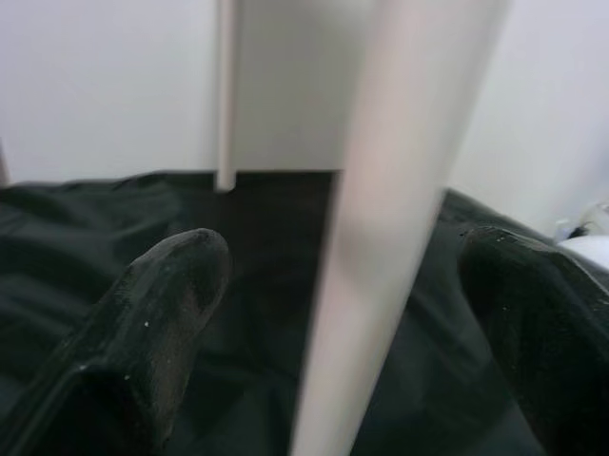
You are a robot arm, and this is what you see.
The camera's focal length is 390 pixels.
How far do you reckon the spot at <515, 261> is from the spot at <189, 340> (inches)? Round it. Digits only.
3

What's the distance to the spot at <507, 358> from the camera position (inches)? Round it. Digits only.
3

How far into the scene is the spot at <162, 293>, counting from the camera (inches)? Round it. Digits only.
3

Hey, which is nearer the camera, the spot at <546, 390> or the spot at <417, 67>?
spot at <546, 390>

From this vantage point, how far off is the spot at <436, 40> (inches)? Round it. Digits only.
4

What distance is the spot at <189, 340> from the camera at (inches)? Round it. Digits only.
3

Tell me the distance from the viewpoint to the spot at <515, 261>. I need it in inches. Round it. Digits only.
3

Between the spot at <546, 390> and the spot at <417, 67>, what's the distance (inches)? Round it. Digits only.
3

